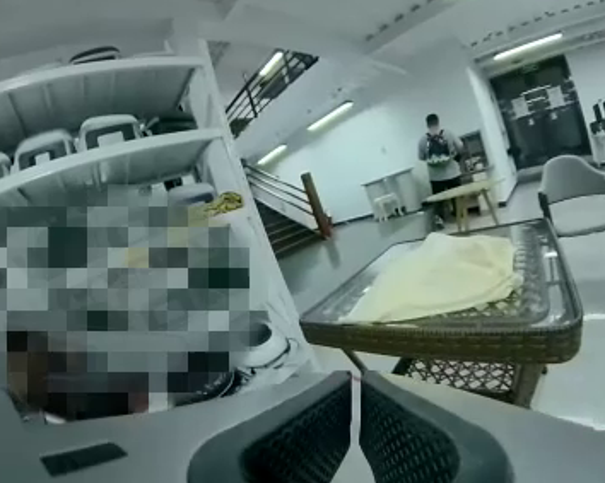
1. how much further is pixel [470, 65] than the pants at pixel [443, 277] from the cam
2.83m
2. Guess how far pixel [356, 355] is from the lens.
0.69m
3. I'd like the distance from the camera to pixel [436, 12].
2.18m
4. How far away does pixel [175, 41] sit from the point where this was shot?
1.60m
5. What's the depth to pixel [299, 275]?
3.22m
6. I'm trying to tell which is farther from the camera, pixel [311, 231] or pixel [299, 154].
pixel [299, 154]
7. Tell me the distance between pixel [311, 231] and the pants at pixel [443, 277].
4.45m
